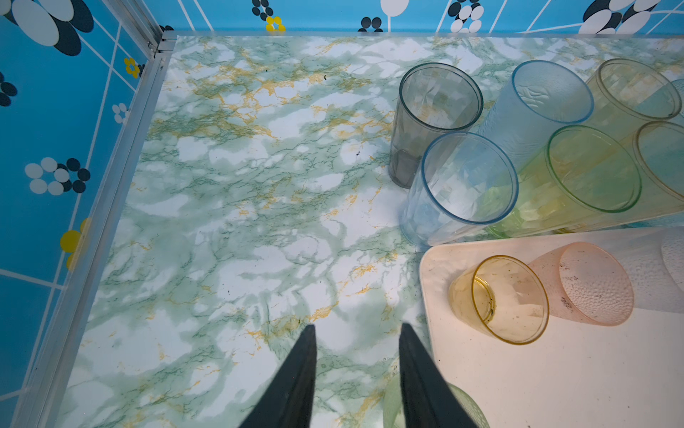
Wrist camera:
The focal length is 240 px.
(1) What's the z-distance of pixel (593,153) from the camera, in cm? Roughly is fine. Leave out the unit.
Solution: 24
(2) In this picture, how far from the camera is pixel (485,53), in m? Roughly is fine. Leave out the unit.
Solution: 0.47
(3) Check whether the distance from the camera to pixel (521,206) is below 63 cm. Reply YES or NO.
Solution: YES
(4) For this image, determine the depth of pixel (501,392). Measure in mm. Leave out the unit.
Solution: 263
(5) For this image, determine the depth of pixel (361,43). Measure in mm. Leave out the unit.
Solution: 461
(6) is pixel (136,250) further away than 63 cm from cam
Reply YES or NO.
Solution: NO
